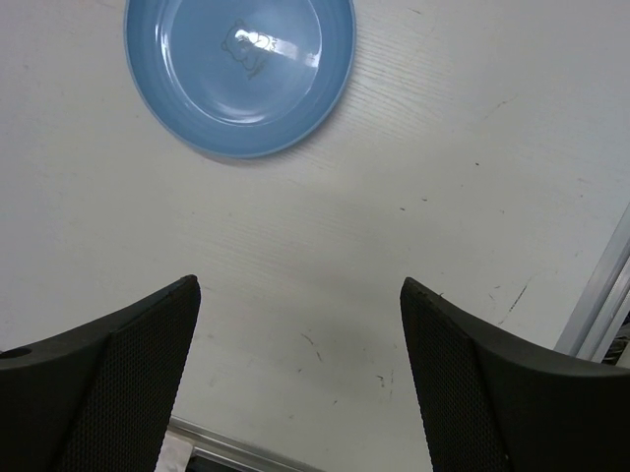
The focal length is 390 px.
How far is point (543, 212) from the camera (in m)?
0.356
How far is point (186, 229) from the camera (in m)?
0.387
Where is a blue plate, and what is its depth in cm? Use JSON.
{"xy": [241, 76], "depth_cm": 35.0}
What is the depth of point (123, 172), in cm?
38.1
